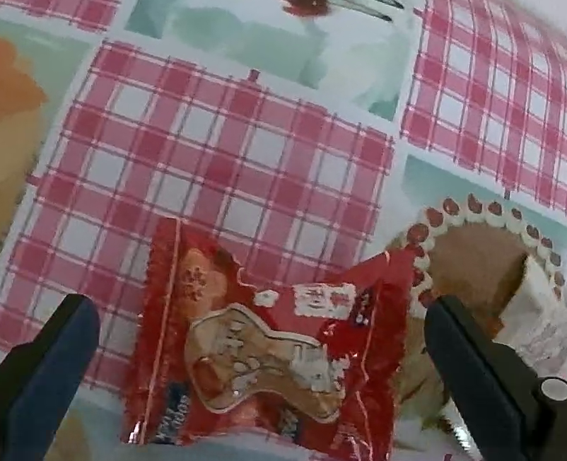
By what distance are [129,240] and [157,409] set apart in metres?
0.057

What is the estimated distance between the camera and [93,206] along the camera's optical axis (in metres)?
0.140

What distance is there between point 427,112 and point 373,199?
1.80 inches

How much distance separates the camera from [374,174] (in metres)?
0.162

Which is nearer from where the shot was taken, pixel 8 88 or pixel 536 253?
pixel 8 88

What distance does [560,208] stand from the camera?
186 mm

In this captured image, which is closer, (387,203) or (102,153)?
(102,153)

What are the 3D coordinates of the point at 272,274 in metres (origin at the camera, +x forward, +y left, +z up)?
(0.151, 0.004, -0.015)

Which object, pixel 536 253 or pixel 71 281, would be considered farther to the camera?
pixel 536 253

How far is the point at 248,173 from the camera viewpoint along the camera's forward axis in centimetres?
15.2

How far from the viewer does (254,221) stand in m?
0.152

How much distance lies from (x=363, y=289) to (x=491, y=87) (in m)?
0.127

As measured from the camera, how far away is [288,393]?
0.364 ft

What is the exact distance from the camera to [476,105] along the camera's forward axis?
0.176m

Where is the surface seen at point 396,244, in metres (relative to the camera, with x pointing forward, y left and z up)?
(0.163, -0.043, -0.006)

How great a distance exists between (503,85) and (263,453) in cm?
18.8

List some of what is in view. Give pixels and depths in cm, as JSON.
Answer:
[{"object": "counter", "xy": [261, 133], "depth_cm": 15.4}]

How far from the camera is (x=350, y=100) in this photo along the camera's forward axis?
0.162 m
